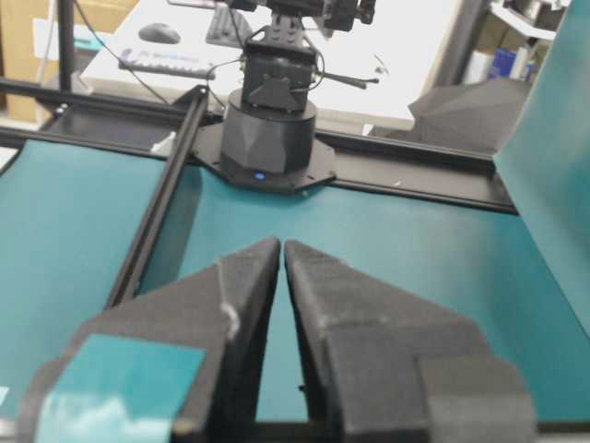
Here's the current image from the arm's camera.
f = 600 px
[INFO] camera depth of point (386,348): 8.5 centimetres
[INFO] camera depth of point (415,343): 8.5 centimetres
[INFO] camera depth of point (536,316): 66.3 centimetres
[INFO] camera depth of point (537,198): 77.5 centimetres
